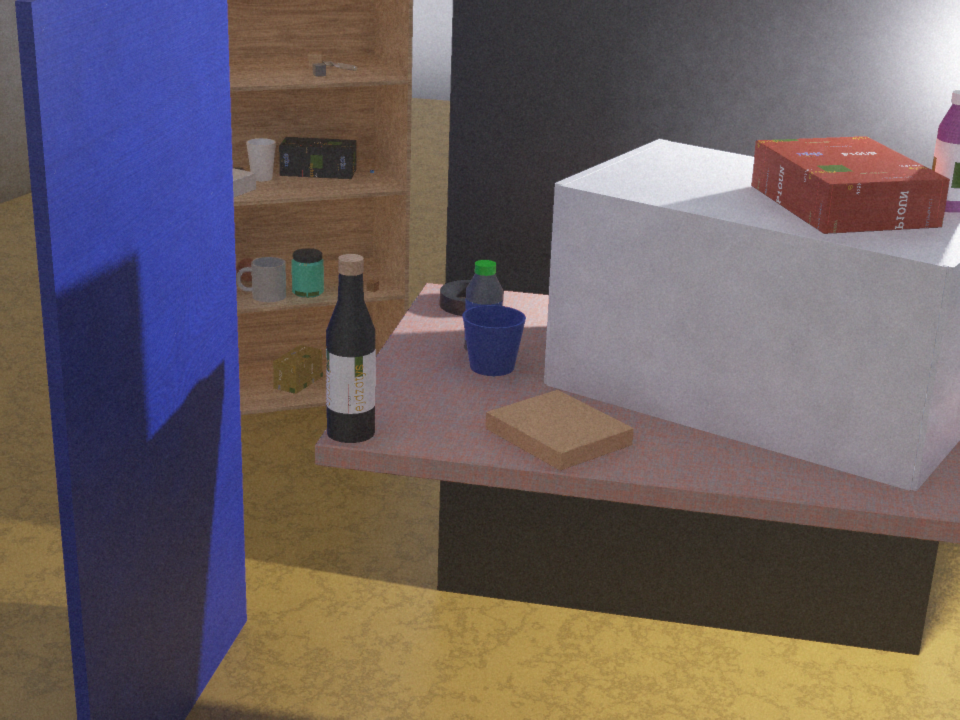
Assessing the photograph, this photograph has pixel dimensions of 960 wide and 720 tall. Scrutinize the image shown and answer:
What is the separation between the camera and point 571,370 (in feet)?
6.51

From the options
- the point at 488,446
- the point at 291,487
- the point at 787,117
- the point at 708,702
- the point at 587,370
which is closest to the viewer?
the point at 488,446

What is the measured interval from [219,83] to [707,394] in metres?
0.92

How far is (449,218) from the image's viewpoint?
8.317 feet

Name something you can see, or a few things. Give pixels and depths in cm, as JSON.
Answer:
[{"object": "bottle", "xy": [350, 358], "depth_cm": 178.7}]

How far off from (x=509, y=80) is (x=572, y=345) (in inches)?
24.99

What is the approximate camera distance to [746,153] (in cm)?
239.4

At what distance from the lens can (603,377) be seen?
6.428 feet

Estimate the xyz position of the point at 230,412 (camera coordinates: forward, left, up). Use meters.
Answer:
(2.493, 0.419, -0.088)

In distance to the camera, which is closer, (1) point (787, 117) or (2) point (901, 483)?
(2) point (901, 483)

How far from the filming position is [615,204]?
1.87 metres

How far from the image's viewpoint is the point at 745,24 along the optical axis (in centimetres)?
231.8

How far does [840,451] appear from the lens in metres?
1.80

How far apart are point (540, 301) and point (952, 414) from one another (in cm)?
70.6

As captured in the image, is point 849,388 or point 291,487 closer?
point 849,388

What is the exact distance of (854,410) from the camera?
1.77m

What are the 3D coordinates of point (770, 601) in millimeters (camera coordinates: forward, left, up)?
(2694, -528, -439)

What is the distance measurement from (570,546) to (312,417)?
38.81 inches
